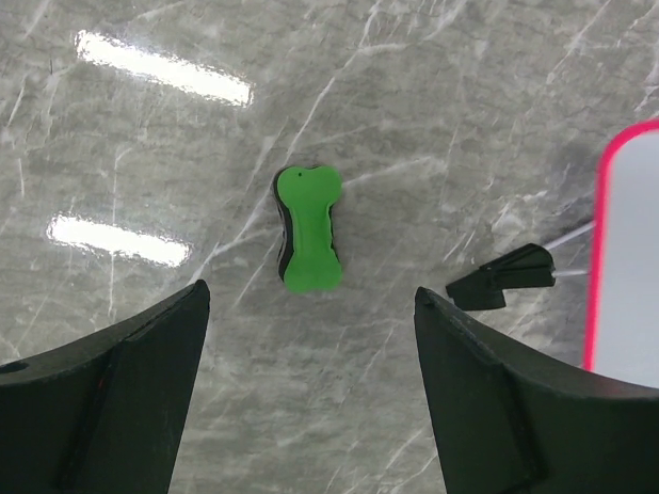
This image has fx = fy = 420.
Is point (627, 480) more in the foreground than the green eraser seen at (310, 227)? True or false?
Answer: True
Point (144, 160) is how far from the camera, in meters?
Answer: 0.233 meters
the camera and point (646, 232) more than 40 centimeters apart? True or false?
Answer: False
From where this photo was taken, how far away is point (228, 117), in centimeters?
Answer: 23.6 centimeters
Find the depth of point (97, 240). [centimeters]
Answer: 23.8 centimeters
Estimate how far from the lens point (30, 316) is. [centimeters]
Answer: 24.1 centimeters
